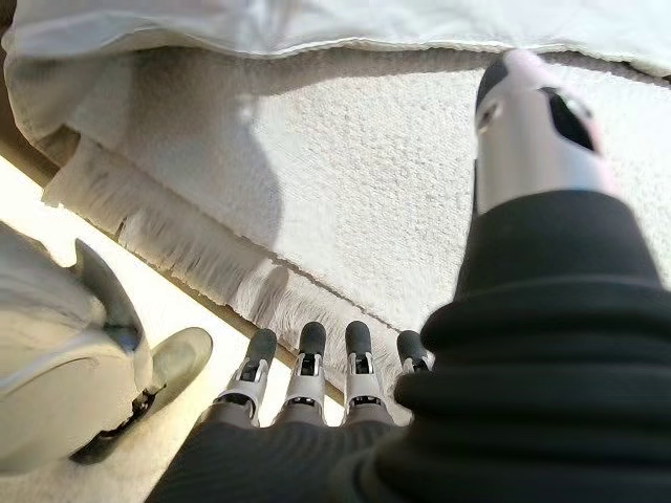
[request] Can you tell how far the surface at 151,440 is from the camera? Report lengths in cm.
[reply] 42.4 cm, roughly.
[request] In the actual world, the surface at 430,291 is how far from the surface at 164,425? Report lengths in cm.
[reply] I get 39.3 cm.
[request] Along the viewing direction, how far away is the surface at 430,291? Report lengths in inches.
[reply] The surface at 430,291 sits about 12.2 in away.
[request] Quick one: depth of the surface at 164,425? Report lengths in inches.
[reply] Close to 17.1 in.
